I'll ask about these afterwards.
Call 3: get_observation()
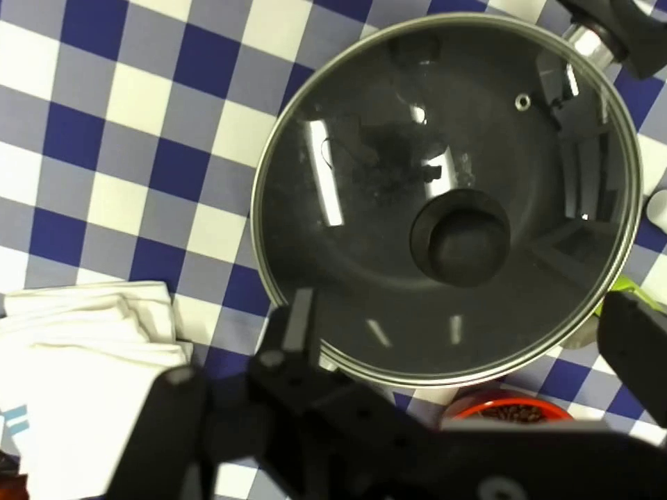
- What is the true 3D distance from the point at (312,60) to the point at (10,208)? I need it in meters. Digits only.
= 0.273
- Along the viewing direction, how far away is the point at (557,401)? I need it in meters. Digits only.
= 0.516
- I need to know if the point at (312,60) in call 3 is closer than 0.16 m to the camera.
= no
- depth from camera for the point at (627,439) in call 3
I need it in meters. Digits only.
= 0.092
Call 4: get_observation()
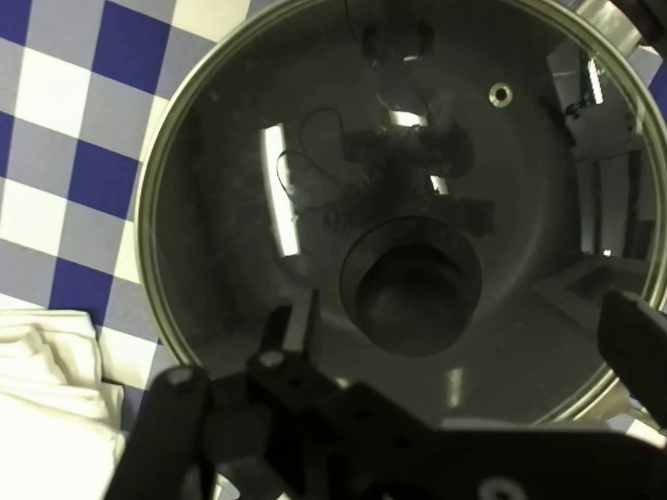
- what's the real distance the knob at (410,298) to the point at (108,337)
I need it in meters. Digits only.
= 0.282
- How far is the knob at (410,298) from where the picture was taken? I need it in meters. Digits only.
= 0.197
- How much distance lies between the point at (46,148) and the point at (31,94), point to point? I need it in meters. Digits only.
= 0.034
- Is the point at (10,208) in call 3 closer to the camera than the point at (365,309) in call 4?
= no
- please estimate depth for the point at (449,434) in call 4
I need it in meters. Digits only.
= 0.086
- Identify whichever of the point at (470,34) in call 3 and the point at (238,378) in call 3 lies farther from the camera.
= point at (470,34) in call 3
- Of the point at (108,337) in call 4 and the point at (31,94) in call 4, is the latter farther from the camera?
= no
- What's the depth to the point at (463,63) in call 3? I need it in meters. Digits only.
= 0.290
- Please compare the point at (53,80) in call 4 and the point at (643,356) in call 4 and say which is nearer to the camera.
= point at (643,356) in call 4
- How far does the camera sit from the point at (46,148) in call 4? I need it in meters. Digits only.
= 0.349
